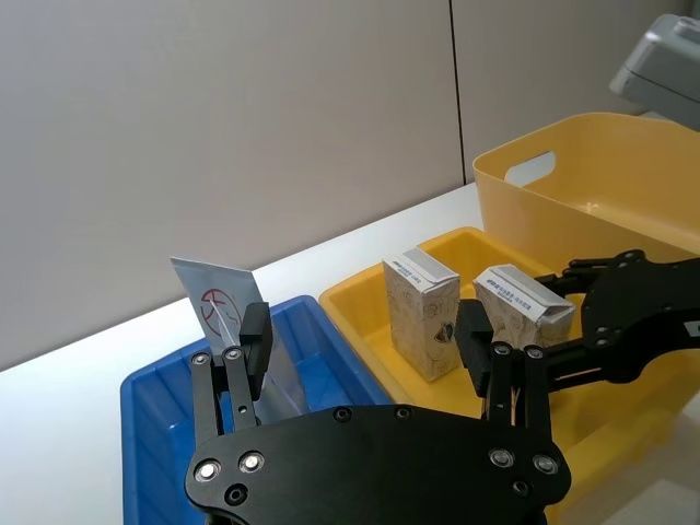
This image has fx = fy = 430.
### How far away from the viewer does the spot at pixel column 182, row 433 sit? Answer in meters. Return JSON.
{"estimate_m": 0.38}

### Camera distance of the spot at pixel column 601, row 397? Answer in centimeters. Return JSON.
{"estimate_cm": 33}

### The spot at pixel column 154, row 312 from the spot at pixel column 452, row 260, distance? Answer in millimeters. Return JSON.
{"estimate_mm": 372}

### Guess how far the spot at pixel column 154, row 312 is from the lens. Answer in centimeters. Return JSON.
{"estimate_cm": 54}

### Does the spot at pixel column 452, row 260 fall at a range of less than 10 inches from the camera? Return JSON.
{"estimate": false}

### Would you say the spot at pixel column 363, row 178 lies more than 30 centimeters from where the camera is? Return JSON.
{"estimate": true}

